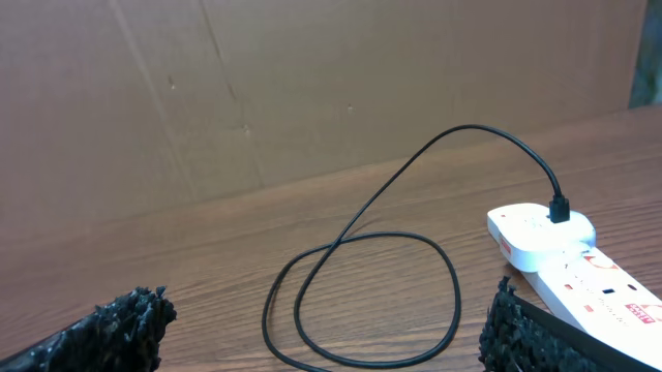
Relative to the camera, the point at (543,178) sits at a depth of 45.3 cm.
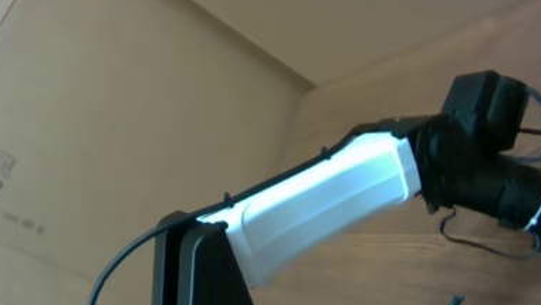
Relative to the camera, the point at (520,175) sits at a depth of 43.5 cm.
